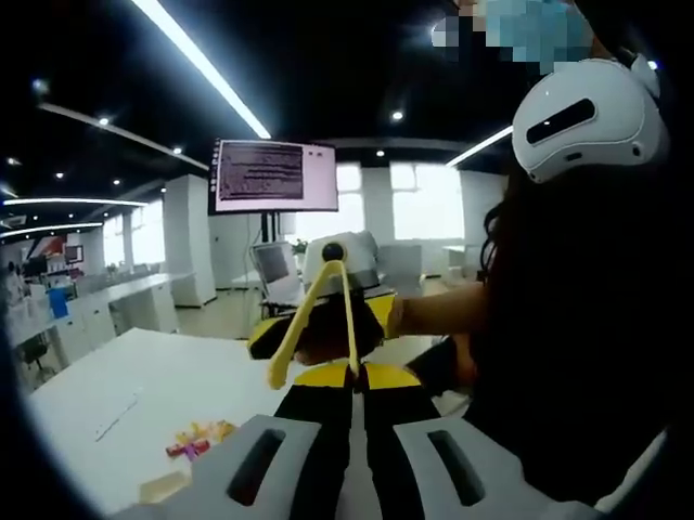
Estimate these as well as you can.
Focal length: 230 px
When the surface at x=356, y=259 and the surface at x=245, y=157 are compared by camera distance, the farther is the surface at x=245, y=157.
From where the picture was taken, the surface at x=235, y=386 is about 53 cm away.
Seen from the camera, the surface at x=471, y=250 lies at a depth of 331 cm.
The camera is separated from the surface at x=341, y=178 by 443 cm.
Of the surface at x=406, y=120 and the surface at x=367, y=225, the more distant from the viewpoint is the surface at x=367, y=225.
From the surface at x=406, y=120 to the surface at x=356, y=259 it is 377 cm.
